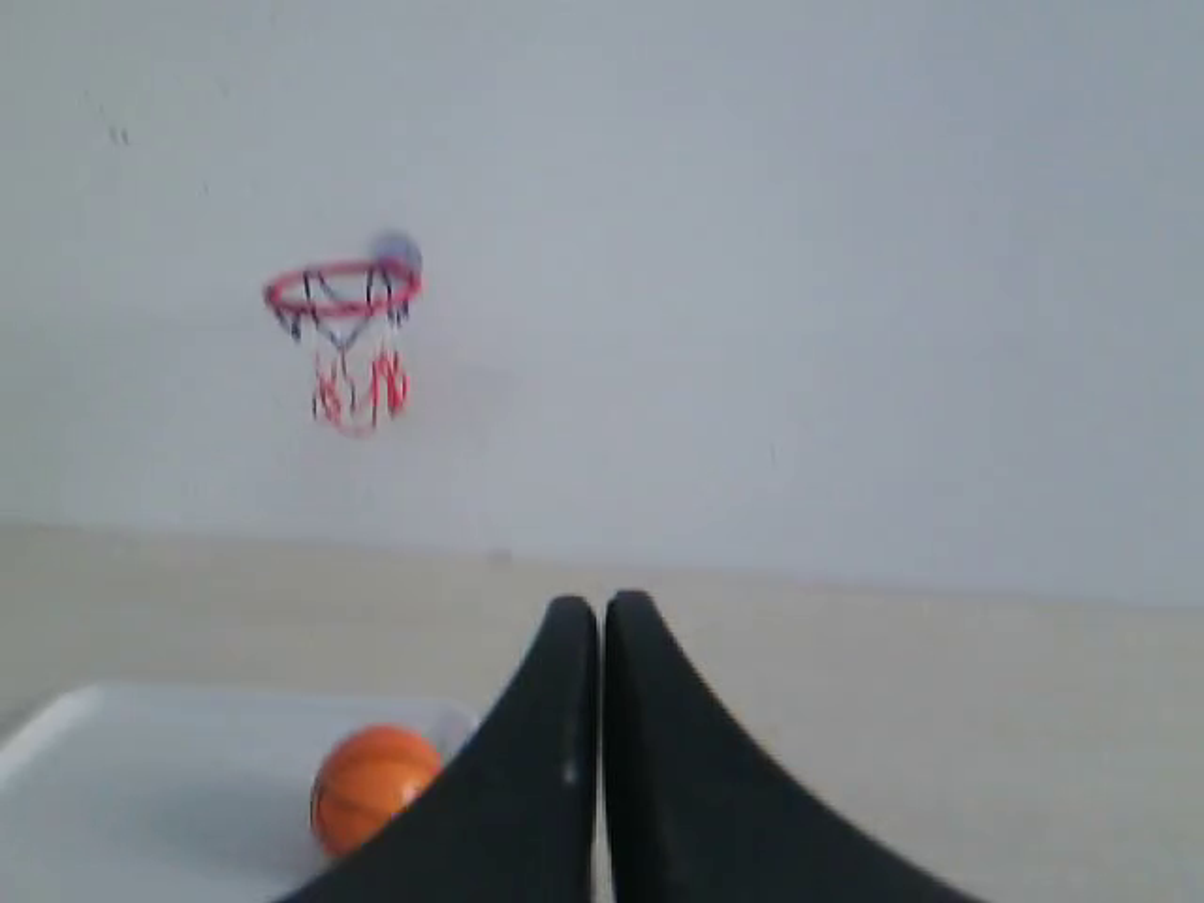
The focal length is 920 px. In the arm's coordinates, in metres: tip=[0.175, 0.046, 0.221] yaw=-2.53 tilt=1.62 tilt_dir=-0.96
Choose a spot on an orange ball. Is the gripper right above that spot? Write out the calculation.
Orange ball: at (371, 789)
Spot straight below the gripper: below the image
Offset right in the image ≈ -0.098 m
Offset up in the image ≈ 0.238 m
Image right, in the arm's axes = (cos(yaw), sin(yaw)) = (cos(-2.53), sin(-2.53)) = (-0.819, -0.574)
Image up, in the arm's axes = (-sin(yaw), cos(yaw)) = (0.574, -0.819)
Move = offset right · image right + offset up · image up = -0.098 · (-0.819, -0.574) + 0.238 · (0.574, -0.819) = (0.217, -0.139) m
New position = tip + move = (0.175, 0.046) + (0.217, -0.139) = (0.392, -0.093) m
Distance to move = √(0.217² + (-0.139)²) = 0.258 m
Lined up (within 0.02 m)? 0.258 ≥ 0.02, so no
